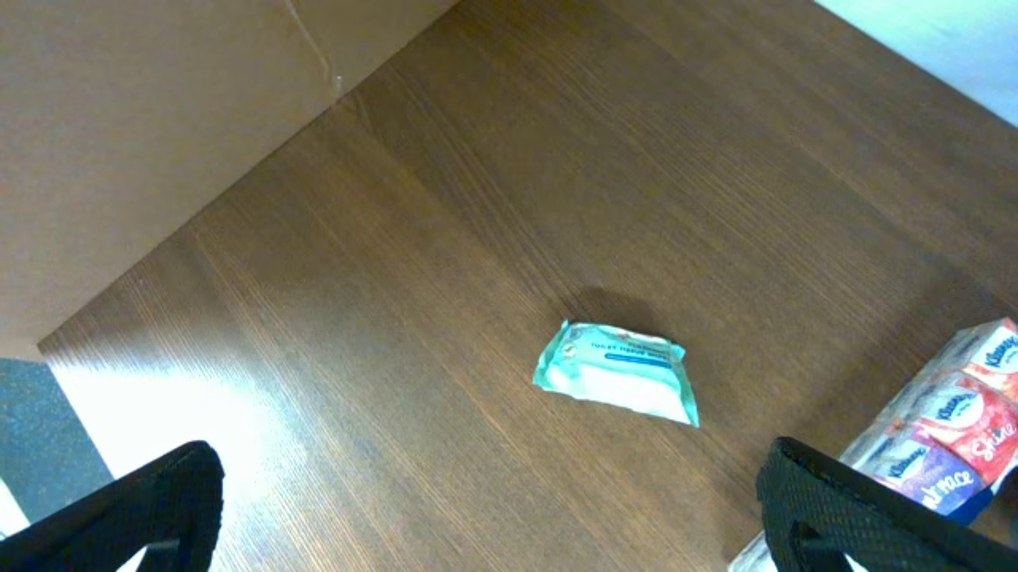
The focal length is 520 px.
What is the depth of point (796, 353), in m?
0.425
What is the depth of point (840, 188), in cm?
46.3
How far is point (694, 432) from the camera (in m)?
0.415
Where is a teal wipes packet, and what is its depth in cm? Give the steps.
Pixel: (613, 366)
Endpoints: (545, 350), (689, 384)
Size in pixels = sqrt((689 - 545)^2 + (384 - 350)^2) = 148 px
Real size: about 11.2 cm
Depth = focal length * real size / size in pixels = 520 * 11.2 / 148 = 39.4 cm
